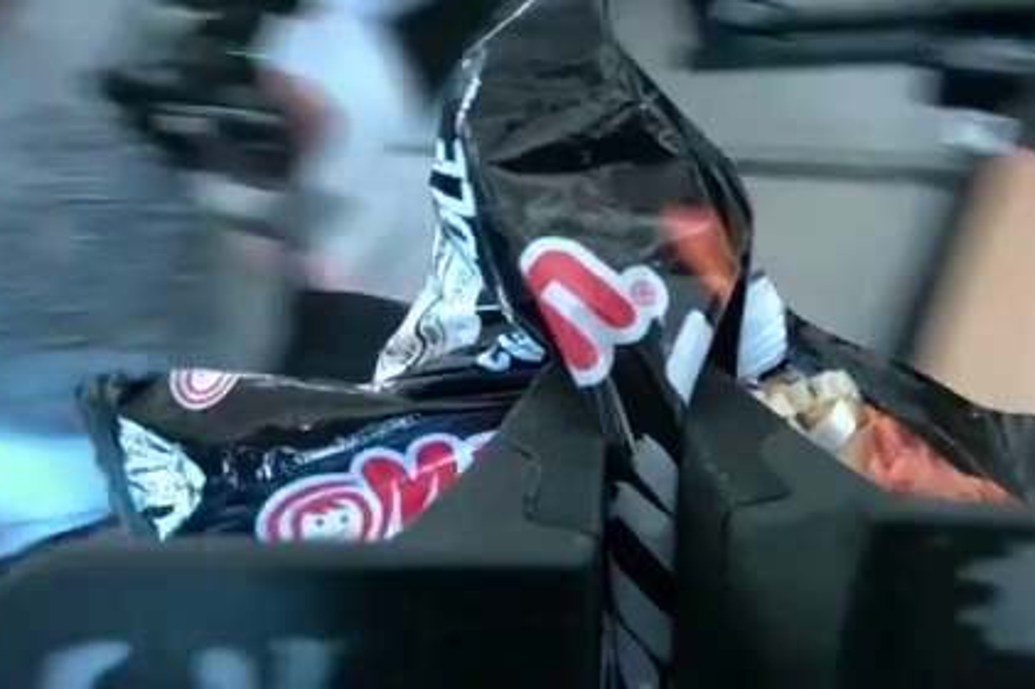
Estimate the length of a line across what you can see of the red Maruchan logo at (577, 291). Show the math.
Real span ~ 1.6 cm
Edge pixels: (530, 248), (631, 341)
Span in pixels = sqrt((631 - 530)**2 + (341 - 248)**2) = 137 px
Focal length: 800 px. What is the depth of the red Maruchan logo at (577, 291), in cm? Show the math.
Depth = focal length * real span / span in pixels = 800 * 1.6 / 137 = 9.3 cm
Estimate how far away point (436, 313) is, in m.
0.12
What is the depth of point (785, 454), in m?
0.07
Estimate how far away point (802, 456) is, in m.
0.07
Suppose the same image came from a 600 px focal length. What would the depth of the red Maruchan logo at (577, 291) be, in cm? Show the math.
Depth = focal length * real span / span in pixels = 600 * 1.6 / 137 = 7.0 cm
